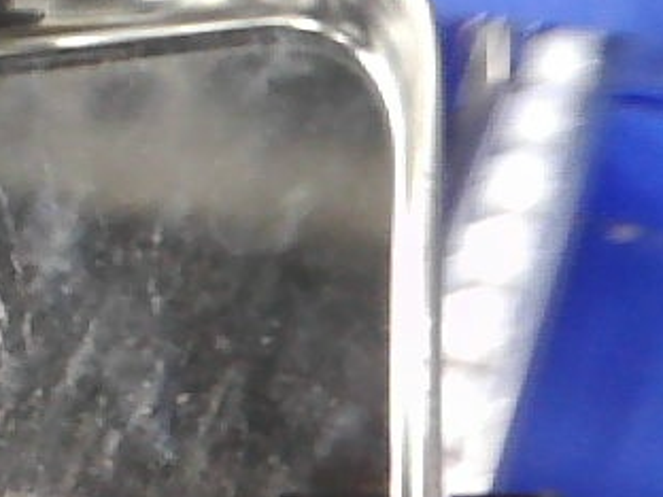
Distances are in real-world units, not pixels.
Operator: How far is it from the point at <508, 156> over to the point at <572, 86>?
Robot: ~7.5 centimeters
Operator: is the point at <572, 86> behind the point at <311, 444> depth-wise
(yes/no)
Robot: Yes
Operator: How far does the camera sit from the point at <508, 156>?
Robot: The depth is 47.3 centimeters.
Operator: How far back is the point at <71, 241> relative to the point at <409, 391>, as seen by the camera?
Robot: 3.2 centimeters more distance.
Operator: Please report the distance between the lens and the point at <88, 3>.
Robot: Depth: 15.5 centimeters.
